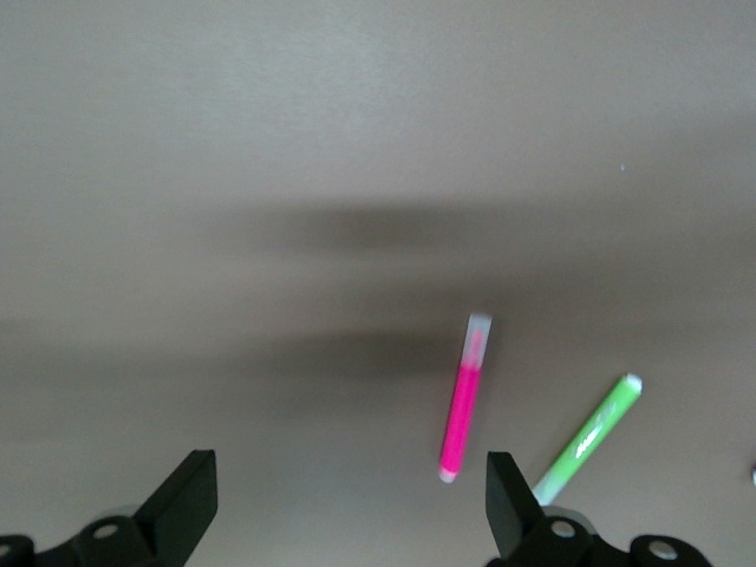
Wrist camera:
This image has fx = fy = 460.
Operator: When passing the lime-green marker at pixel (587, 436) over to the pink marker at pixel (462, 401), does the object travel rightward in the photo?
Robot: No
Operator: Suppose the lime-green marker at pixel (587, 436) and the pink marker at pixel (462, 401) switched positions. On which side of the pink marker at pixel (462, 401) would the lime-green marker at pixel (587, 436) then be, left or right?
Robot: Left
